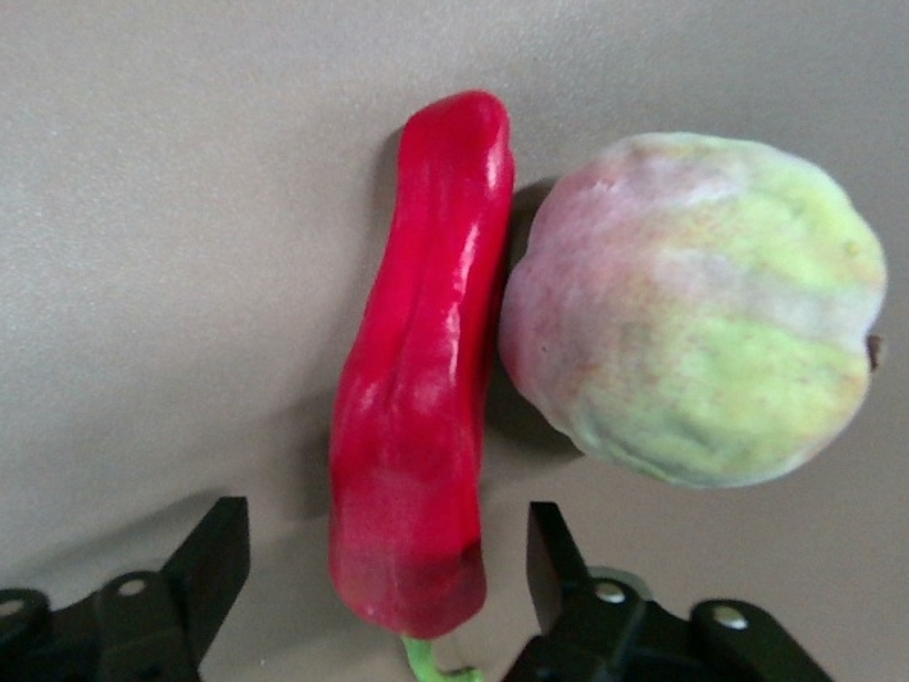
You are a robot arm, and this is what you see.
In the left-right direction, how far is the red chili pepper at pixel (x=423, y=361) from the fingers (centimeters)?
right: 1.0
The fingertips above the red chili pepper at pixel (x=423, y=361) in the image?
no
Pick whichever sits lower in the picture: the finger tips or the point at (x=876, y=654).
the point at (x=876, y=654)
